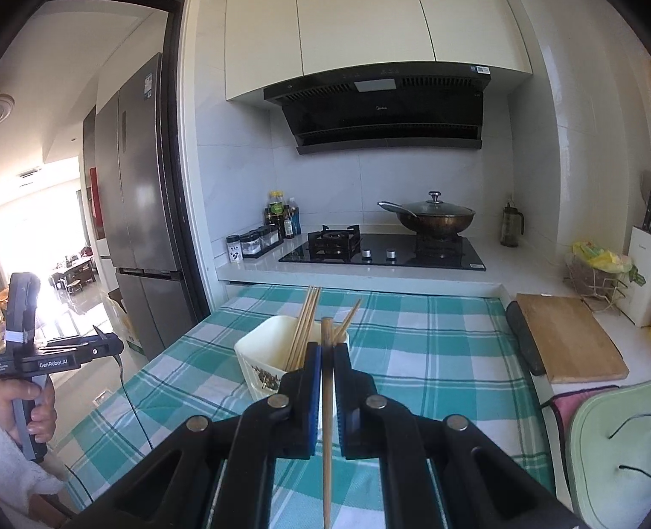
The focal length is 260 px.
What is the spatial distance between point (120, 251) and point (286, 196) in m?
1.059

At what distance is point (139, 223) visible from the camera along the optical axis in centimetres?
103.7

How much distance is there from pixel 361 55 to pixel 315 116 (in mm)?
385

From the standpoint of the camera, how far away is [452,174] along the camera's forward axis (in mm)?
1097

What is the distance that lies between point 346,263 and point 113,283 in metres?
2.493

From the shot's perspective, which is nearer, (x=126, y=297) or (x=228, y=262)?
(x=228, y=262)

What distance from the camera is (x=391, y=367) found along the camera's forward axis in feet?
1.589

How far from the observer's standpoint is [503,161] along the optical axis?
97.6cm

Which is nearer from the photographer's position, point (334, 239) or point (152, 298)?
point (334, 239)

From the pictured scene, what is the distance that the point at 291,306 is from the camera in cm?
76.9

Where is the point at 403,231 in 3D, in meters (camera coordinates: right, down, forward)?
(0.389, -0.165, 1.263)

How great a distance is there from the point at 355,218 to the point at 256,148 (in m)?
0.633

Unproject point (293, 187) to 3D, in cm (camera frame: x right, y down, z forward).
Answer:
(-17.6, -42.7, 139.5)

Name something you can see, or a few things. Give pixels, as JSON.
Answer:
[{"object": "single wooden chopstick", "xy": [326, 433]}]

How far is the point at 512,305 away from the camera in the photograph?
52.2 centimetres

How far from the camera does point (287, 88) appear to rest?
0.867 meters

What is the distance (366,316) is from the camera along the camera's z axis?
2.217 feet

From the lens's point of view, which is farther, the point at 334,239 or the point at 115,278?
the point at 115,278
